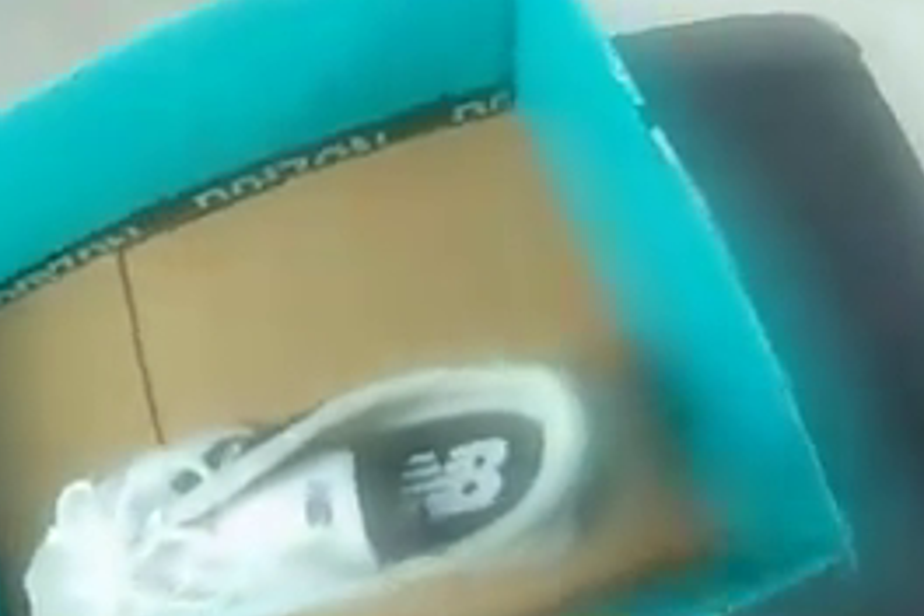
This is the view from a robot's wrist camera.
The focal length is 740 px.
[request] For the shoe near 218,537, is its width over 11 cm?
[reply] No
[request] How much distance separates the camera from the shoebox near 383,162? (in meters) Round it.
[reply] 0.40 m
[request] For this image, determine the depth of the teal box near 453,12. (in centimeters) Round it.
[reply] 31 cm
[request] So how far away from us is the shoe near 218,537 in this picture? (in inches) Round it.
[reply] 11 in
